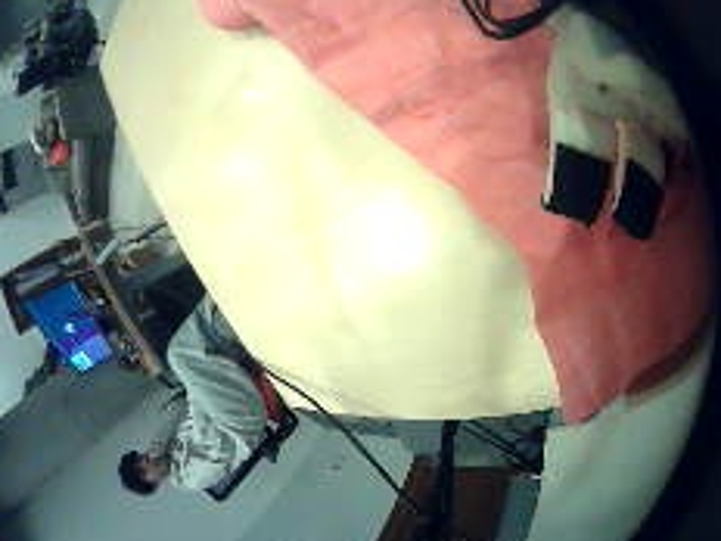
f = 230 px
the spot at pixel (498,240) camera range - 5.4 inches
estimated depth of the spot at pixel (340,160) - 5.9 inches
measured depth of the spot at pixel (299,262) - 7.9 inches
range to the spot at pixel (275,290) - 9.0 inches
